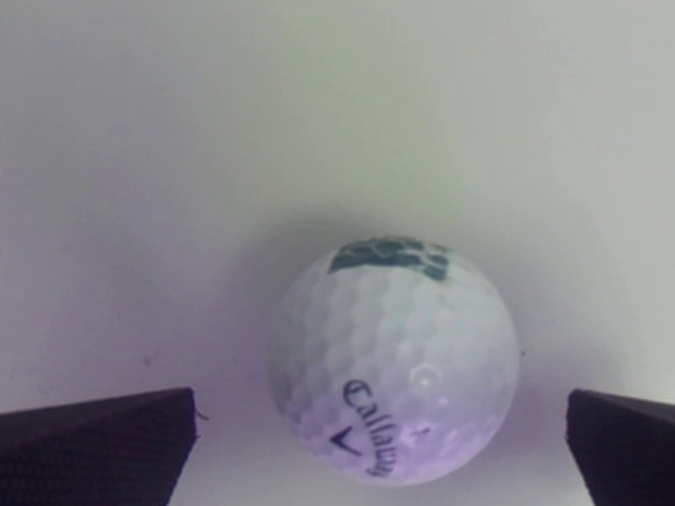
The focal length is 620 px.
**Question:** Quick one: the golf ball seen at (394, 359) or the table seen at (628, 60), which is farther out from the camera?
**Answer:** table

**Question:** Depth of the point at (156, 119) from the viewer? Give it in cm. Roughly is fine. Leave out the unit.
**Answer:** 14

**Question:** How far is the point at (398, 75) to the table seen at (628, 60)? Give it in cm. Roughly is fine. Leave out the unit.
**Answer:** 5

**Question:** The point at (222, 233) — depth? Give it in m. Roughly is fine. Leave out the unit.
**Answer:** 0.14

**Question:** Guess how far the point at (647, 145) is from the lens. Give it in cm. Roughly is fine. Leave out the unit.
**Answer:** 12

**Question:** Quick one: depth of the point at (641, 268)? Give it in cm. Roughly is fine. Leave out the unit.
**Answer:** 12

